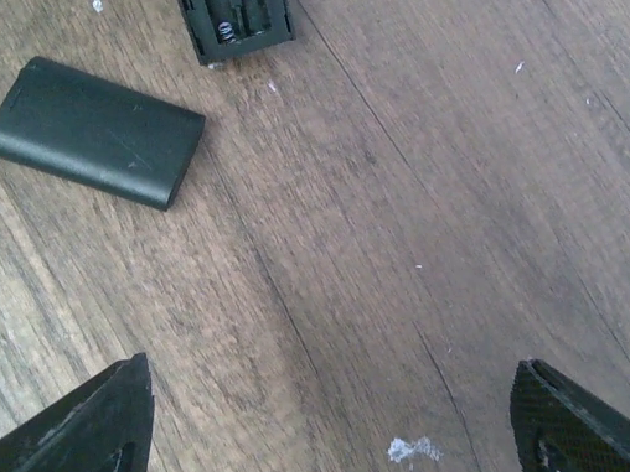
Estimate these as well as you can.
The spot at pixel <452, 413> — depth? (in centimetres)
approx. 19.3 cm
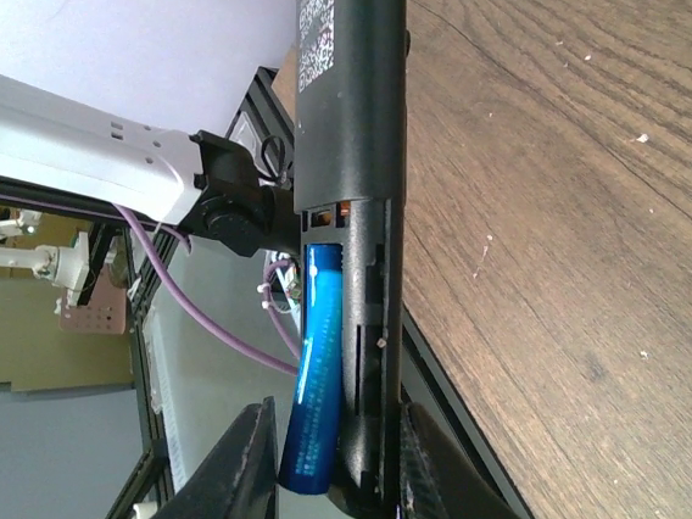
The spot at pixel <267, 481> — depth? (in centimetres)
approx. 8.1 cm
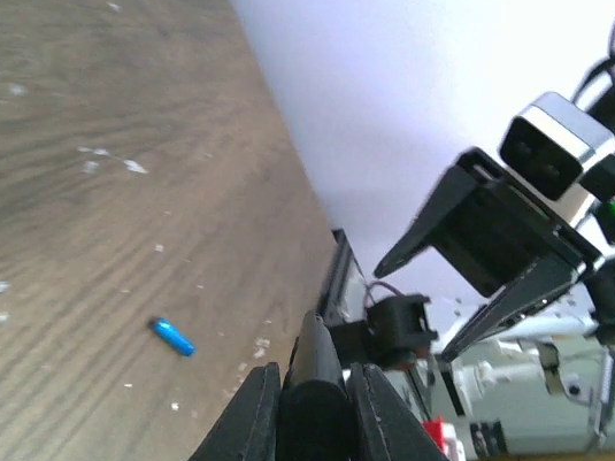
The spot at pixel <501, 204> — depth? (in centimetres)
approx. 25.9 cm
